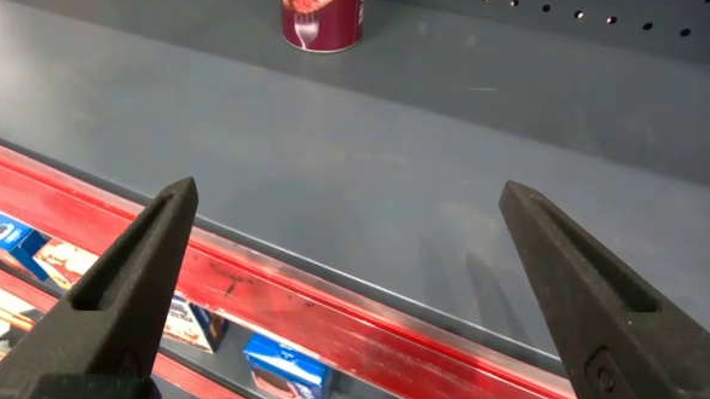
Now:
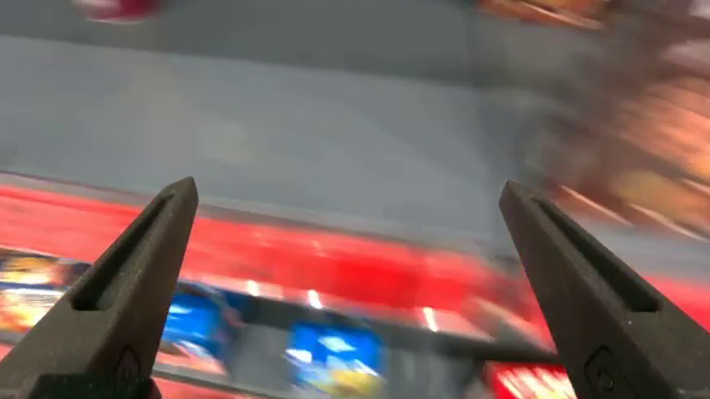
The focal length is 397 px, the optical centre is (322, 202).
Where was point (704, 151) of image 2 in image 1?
out of view
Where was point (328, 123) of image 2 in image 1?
[619, 238]
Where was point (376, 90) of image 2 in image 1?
[677, 193]
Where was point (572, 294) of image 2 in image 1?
on the gripper
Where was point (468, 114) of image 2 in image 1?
out of view
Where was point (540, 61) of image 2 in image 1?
out of view
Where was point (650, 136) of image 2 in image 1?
out of view
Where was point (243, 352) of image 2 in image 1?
[341, 398]
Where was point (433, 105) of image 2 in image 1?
out of view
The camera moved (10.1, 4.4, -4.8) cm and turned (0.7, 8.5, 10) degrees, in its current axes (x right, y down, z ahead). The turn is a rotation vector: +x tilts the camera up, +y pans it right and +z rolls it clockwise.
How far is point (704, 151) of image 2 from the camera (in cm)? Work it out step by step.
In image 1: out of view, so can't triangulate
Depth by eye ≈ 15.7 cm
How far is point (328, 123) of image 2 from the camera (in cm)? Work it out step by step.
In image 1: (619, 238)
Lens distortion: small
Corrected for the turn = (619, 238) rotated by (-0.7, -8.5, -10) degrees = (538, 197)
Shift in x = 538 - 328 = 210 px
Pixels from centre = 538 - 322 = 216 px
Depth = (focal length × move right - pixels from centre × move ahead) / shift = (397 × 10.1 - 216 × (-4.8)) / 210 = (4009.7 - (-1036.8)) / 210 = 5046.5 / 210 = 24.0 cm
